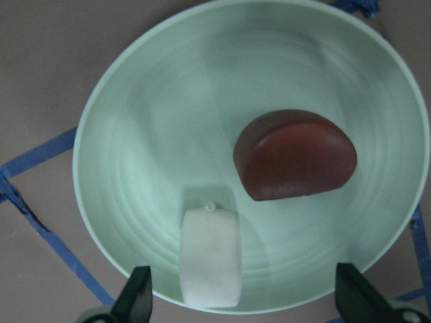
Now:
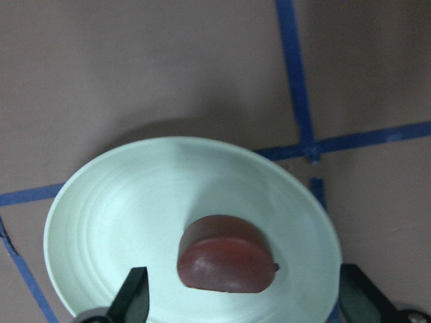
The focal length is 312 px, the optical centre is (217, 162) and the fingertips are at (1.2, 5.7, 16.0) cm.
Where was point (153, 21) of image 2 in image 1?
out of view
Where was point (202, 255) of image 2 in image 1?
[266, 156]
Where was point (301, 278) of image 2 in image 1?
[381, 167]
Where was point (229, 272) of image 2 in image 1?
[303, 169]
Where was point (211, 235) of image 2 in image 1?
[270, 129]
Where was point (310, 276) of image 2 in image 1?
[392, 160]
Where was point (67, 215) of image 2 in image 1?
[94, 161]
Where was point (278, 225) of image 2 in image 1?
[342, 109]
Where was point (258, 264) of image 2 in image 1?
[334, 149]
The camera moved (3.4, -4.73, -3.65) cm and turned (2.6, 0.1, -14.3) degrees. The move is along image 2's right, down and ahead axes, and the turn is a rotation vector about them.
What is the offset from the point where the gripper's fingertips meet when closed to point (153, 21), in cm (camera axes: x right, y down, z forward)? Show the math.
Same point in image 1: out of view, so can't triangulate
Estimated depth ≈ 18.0 cm
Right of the camera = (x - centre x) × depth / focal length = (153 - 217) × 18.0 / 312 = -3.7 cm
Down from the camera = (y - centre y) × depth / focal length = (21 - 162) × 18.0 / 312 = -8.1 cm
Offset = (right, down, depth) - fingertips = (-3.7, -8.1, 18.0) - (1.2, 5.7, 16.0) = (-4.9, -13.8, 2.0) cm
Between the fingers? no
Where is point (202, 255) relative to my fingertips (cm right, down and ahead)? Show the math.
Same point in image 1: (266, 156)
Lens distortion: small
Without the rotation = (266, 156) rotated by (-2.6, -0.1, 14.3) degrees = (264, 182)
Parallax in y = 182 - 255 = -73 px
Pixels from centre = 182 - 162 = 20 px
Depth = (focal length × move down - pixels from centre × move ahead) / parallax = (312 × (-4.73) - 20 × (-3.65)) / (-73) = (-1475.76 - (-73)) / (-73) = -1402.76 / (-73) = 19.2 cm
Right of the camera = (x - centre x) × depth / focal length = (202 - 217) × 19.2 / 312 = -0.9 cm
Down from the camera = (y - centre y) × depth / focal length = (255 - 162) × 19.2 / 312 = 5.7 cm
Offset = (right, down, depth) - fingertips = (-0.9, 5.7, 19.2) - (1.2, 5.7, 16.0) = (-2.1, 0.0, 3.2) cm
Between the fingers? no
